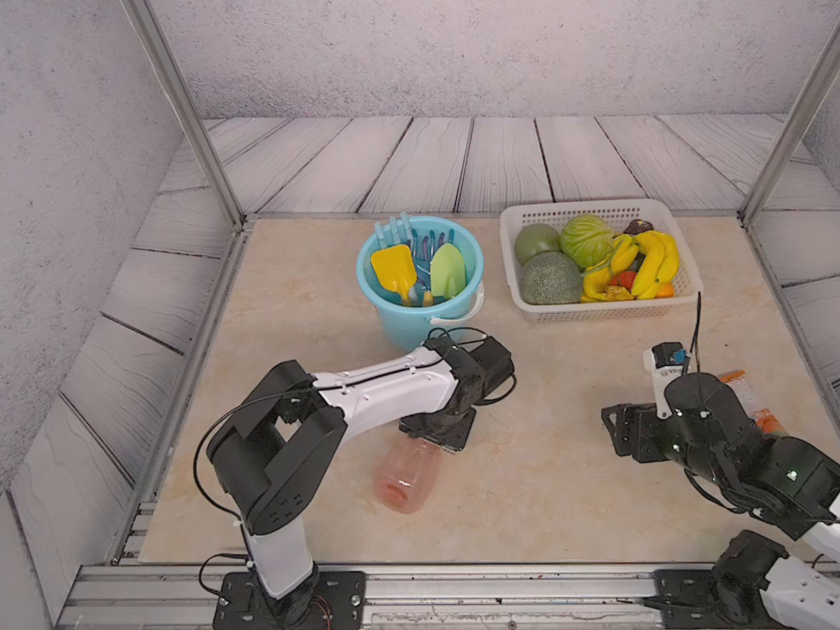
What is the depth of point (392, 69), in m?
1.005
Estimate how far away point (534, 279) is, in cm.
97.6
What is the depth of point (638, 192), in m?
1.231
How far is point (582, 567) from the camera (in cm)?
77.5
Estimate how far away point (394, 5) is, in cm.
91.8
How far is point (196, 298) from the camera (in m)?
1.103
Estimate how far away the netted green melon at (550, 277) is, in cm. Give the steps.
Real span ≈ 11.0 cm
Endpoints: (520, 277), (581, 277)
Span in pixels = 581 − 520 = 61 px
Focal length ≈ 540 px
Depth = focal length × real span / span in pixels = 540 × 11.0 / 61 = 97.4 cm
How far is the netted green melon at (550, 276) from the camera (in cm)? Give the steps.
Real span ≈ 9.7 cm
Endpoints: (550, 250), (550, 303)
Span in pixels = 303 − 250 = 53 px
Depth = focal length × real span / span in pixels = 540 × 9.7 / 53 = 98.8 cm
